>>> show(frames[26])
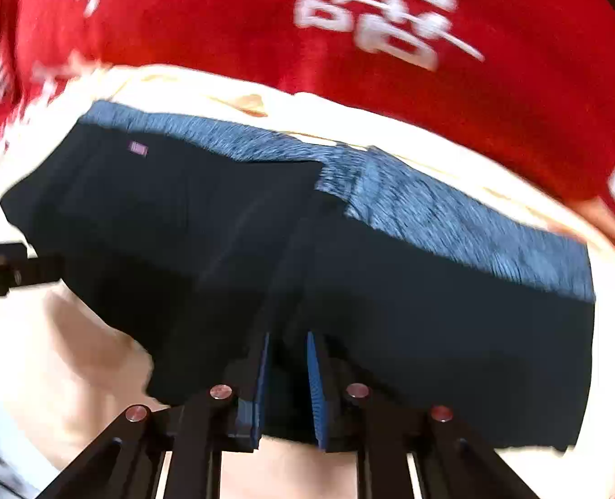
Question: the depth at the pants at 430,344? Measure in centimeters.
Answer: 12.5

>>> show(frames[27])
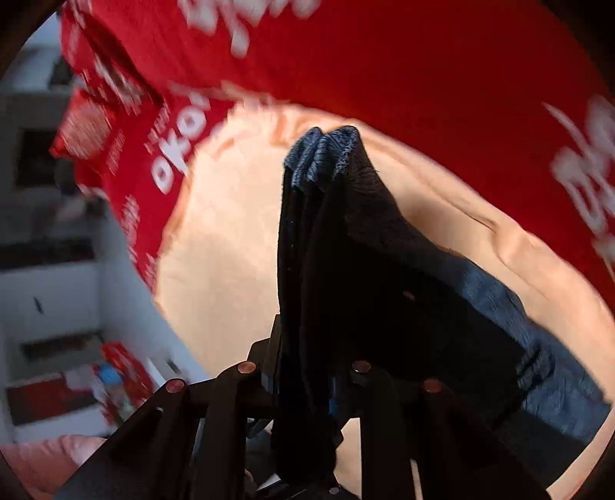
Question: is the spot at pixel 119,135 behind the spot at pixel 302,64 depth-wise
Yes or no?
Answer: Yes.

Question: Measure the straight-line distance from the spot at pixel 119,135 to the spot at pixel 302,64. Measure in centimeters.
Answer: 97.2

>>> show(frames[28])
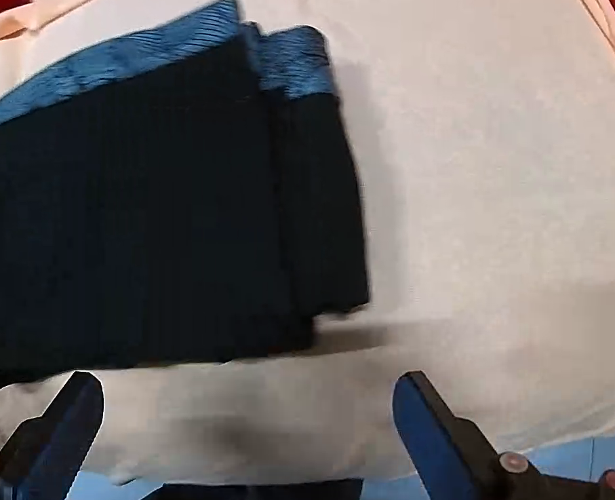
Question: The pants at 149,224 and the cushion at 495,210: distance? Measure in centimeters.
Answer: 20.3

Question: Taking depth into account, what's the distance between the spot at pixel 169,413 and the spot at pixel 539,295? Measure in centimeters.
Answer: 25.0

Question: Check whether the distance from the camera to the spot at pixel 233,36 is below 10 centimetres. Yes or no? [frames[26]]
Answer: No.

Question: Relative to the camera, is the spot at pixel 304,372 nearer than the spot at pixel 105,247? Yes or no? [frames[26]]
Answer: Yes.

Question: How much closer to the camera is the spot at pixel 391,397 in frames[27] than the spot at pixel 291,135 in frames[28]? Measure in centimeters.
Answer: 14.0

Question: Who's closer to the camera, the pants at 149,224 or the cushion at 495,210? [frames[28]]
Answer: pants

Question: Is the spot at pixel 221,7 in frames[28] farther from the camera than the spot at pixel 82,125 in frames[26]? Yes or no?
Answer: No.

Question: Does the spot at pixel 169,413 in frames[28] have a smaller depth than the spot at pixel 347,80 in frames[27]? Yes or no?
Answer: No.

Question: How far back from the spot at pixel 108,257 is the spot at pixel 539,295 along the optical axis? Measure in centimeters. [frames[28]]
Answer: 4.7

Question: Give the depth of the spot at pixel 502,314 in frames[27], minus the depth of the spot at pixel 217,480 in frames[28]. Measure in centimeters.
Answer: -10.5

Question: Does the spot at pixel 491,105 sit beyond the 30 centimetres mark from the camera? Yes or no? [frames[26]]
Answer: No.

